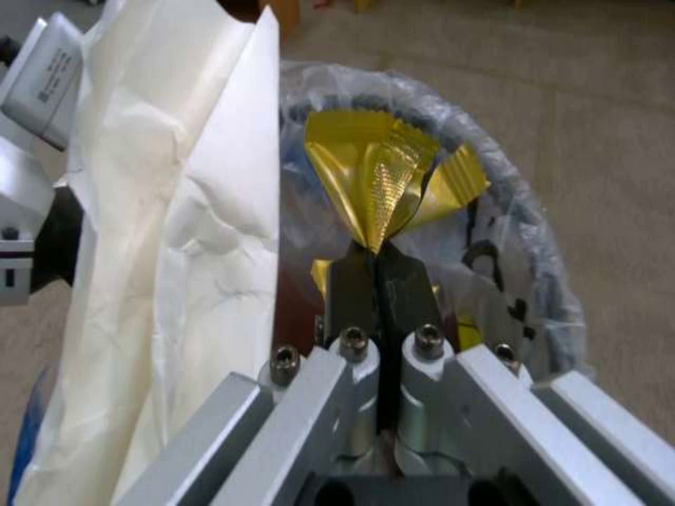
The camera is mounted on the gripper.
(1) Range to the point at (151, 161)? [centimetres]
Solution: 15.4 centimetres
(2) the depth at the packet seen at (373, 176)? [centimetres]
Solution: 13.1 centimetres
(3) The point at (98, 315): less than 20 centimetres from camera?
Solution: yes
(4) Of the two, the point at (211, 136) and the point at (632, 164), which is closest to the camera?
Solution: the point at (211, 136)
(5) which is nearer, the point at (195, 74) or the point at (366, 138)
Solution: the point at (366, 138)
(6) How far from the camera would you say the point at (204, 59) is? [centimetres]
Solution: 18.0 centimetres
